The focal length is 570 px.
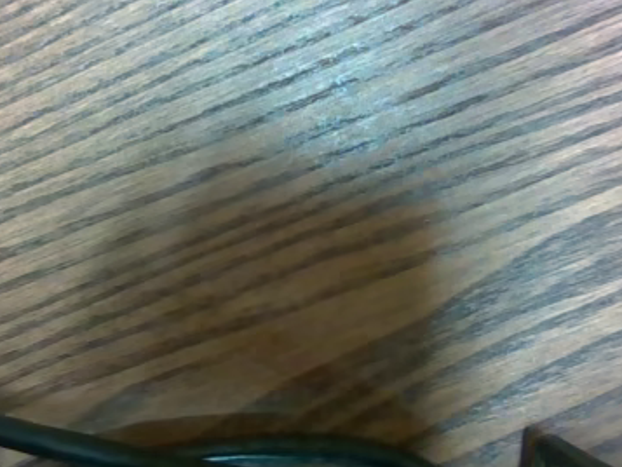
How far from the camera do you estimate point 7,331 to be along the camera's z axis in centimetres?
9.9

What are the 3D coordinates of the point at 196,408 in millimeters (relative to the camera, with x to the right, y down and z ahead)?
(-21, 32, 100)

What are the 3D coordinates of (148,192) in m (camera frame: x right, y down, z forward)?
(-0.029, -0.007, 0.099)

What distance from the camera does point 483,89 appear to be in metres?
0.100

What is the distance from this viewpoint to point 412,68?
3.91 inches

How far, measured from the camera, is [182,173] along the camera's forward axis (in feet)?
0.325

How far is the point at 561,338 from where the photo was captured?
10.1cm

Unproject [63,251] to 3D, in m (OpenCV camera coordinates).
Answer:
(-0.045, 0.003, 0.099)

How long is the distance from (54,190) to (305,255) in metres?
0.047

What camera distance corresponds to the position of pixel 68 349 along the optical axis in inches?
3.92

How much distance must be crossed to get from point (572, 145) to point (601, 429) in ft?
0.161

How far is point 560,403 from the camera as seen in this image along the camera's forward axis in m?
0.101

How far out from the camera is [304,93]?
99mm

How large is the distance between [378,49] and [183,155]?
38 millimetres

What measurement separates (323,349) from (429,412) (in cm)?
2.2

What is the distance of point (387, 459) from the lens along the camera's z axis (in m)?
0.099

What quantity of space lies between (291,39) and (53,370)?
0.242 feet

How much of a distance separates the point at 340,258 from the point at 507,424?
0.135 feet
